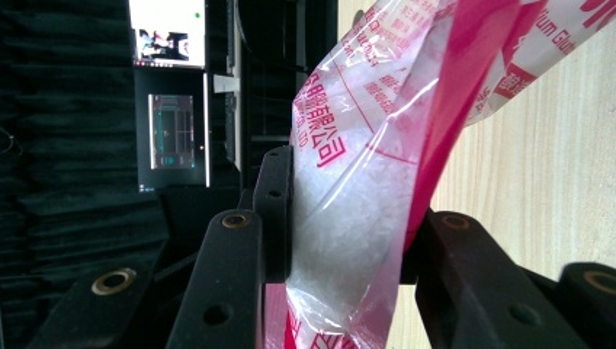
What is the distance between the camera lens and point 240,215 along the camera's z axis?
0.077 m

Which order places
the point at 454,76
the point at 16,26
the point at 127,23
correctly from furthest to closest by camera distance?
1. the point at 16,26
2. the point at 127,23
3. the point at 454,76

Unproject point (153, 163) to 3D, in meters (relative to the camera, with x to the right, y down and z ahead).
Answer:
(-0.778, -0.052, 1.593)

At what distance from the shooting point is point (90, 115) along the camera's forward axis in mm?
1750

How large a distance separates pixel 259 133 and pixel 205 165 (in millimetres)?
337

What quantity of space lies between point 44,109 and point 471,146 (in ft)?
7.065

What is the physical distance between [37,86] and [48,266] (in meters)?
1.013

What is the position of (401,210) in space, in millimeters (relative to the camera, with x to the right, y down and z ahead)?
(21, 8, 70)

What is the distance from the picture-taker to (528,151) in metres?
0.222

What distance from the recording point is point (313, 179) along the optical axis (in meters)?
0.084

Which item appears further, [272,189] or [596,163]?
[596,163]

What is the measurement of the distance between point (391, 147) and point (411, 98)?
1.2 cm

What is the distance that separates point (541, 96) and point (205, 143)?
1578 mm

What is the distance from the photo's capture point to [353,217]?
7.5cm

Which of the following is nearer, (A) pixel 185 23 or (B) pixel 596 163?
(B) pixel 596 163

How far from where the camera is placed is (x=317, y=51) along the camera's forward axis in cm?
121.2

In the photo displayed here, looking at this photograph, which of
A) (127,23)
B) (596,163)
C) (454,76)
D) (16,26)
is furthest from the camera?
(16,26)

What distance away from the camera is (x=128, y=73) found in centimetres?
175.9

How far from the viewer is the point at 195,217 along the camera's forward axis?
5.695ft

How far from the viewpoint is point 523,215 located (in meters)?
0.227

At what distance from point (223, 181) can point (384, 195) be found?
174.3 cm

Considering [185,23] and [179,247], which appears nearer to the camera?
[185,23]

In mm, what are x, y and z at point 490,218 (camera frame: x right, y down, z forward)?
(150, 37, 255)
